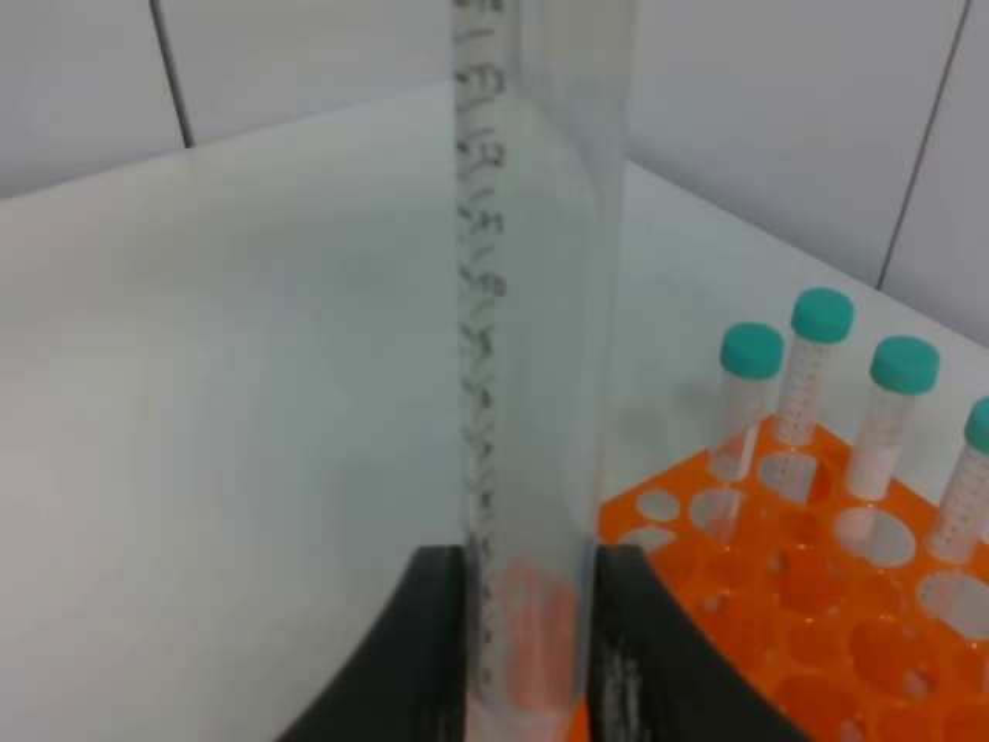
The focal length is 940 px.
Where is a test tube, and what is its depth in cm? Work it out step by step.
Location: (904, 362)
Edge pixels: (873, 500), (912, 338)
Span in pixels = sqrt((912 - 873)**2 + (500 - 338)**2) = 167 px
True span ~ 6.4 cm
Depth = focal length * true span / span in pixels = 940 * 6.4 / 167 = 36.0 cm
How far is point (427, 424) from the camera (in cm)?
46.6
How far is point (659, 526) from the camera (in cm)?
34.5
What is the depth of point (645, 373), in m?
0.500
